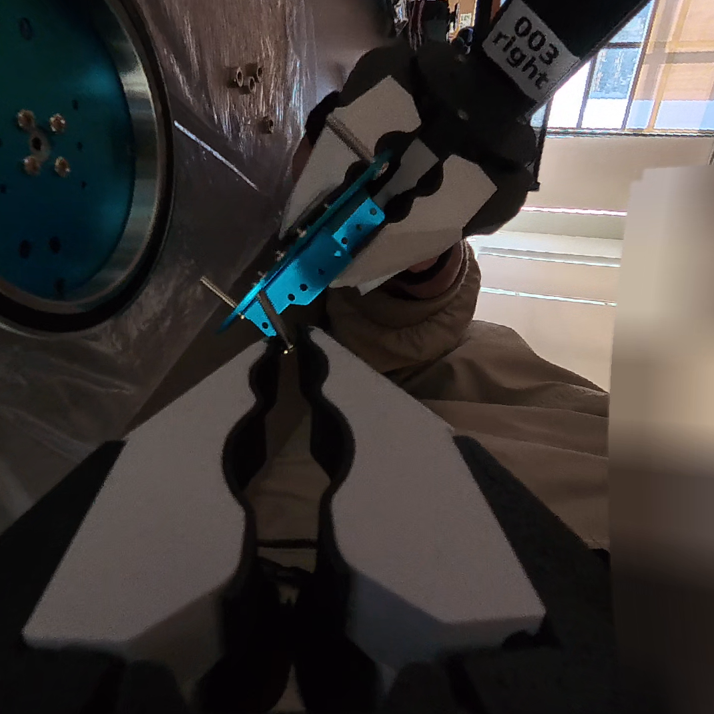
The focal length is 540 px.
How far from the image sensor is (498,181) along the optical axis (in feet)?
0.82

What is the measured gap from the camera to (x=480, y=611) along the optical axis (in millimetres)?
67

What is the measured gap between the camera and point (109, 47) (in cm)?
14.5

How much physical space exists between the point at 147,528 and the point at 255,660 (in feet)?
0.61

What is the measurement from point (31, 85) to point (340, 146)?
10.8cm

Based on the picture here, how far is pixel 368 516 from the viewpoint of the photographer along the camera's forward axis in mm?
79

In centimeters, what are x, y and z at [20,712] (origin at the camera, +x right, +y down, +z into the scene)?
(-3.6, 3.8, 5.1)

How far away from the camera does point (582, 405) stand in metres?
0.46

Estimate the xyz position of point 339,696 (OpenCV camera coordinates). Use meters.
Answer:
(-0.009, 0.145, 0.221)

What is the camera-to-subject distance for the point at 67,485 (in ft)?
0.26

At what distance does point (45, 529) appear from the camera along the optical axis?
71 millimetres

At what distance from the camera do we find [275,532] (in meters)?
0.32

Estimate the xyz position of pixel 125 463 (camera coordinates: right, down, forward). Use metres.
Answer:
(-0.039, 0.018, 0.085)

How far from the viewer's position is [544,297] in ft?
15.01
